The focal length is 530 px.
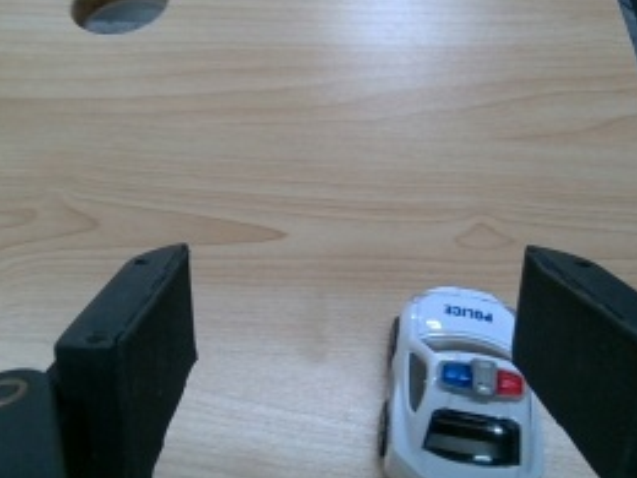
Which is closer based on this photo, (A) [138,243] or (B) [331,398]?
(B) [331,398]

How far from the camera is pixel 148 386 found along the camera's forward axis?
7.5 centimetres

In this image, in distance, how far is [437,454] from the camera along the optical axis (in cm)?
13.3

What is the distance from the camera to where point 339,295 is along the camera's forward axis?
0.611ft

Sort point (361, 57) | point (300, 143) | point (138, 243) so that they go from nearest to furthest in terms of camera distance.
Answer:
point (138, 243) < point (300, 143) < point (361, 57)

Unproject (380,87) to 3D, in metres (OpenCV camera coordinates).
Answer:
(0.028, -0.067, 0.239)

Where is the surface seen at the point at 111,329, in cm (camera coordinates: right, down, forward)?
(-2.7, 1.2, 6.9)

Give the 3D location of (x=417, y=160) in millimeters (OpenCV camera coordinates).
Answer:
(40, -32, 217)

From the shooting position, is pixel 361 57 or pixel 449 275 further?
pixel 361 57

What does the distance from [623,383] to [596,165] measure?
0.167 metres

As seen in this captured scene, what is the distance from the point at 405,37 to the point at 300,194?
0.339 ft

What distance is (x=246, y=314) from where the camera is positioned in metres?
0.183

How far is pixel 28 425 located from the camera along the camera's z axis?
0.058m

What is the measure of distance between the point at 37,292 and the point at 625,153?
9.22 inches

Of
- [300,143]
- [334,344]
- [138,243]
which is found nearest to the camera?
[334,344]

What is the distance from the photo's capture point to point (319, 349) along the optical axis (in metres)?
0.176

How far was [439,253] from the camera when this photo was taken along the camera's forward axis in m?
0.195

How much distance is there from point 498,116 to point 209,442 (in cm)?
17.3

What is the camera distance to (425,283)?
18.9cm

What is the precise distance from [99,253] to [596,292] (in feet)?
0.550

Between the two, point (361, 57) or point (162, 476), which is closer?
point (162, 476)

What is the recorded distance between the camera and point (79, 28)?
0.261m

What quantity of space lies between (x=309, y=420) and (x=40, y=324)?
0.323 feet
